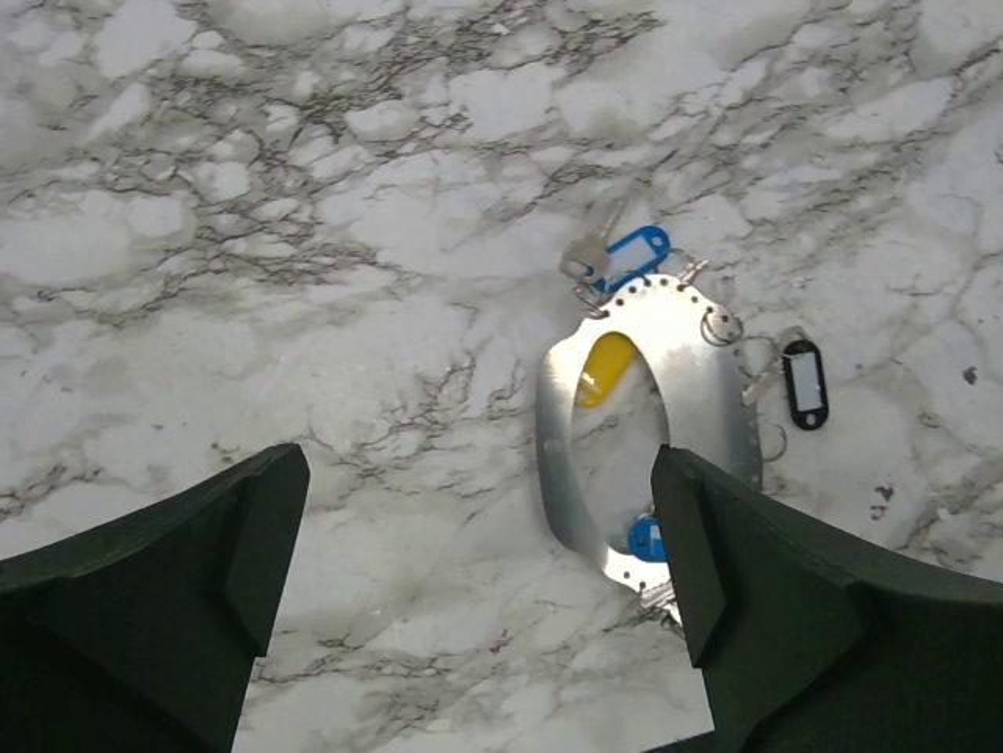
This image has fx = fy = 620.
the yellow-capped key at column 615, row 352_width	2 centimeters
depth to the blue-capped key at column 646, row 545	32 centimeters
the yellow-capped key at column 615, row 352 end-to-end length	4 centimeters
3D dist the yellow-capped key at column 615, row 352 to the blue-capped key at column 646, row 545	10 centimeters
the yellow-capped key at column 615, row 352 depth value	33 centimeters
